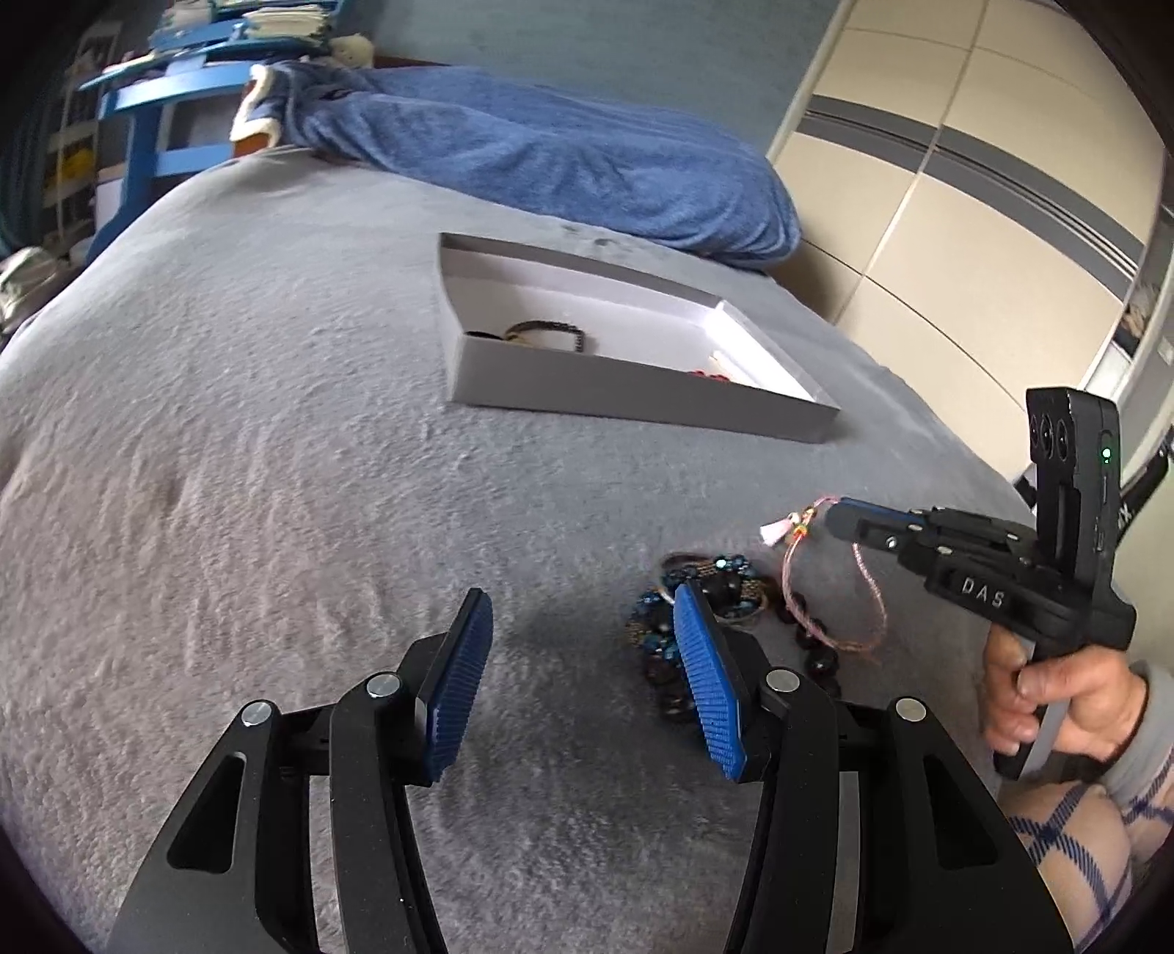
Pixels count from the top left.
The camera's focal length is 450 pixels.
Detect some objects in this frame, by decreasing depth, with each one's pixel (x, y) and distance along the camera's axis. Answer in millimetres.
blue blanket: [671, 179], 898 mm
gray cardboard box: [658, 349], 349 mm

